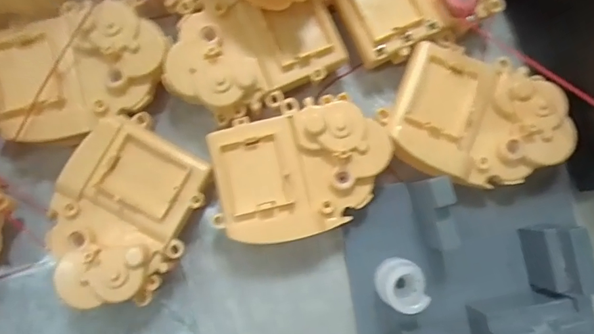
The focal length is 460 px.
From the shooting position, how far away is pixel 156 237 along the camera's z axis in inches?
9.56

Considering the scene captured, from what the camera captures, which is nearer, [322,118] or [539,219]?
[322,118]

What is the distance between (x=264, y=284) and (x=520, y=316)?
141mm

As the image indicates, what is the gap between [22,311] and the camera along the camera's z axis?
26.7 cm

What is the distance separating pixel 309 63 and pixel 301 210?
3.28 inches

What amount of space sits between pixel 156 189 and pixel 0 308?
12.1 cm

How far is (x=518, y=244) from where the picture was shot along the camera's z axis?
0.268 meters

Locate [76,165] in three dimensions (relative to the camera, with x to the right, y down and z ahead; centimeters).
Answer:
(-11.9, -0.1, 24.6)

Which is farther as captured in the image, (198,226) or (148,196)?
(198,226)

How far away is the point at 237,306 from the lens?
271 millimetres

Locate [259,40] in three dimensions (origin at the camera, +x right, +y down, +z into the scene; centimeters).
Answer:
(-2.2, -7.2, 26.0)

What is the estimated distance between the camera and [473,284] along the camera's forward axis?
265 millimetres

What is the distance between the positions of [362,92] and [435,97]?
46mm

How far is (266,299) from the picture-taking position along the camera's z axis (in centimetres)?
27.2

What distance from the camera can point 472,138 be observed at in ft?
0.829

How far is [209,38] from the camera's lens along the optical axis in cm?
25.3

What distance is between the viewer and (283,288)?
10.76 inches

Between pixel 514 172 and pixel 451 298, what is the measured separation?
0.080m

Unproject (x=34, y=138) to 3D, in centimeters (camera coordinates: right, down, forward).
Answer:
(-14.1, -1.5, 24.5)

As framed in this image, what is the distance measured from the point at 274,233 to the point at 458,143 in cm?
11.3
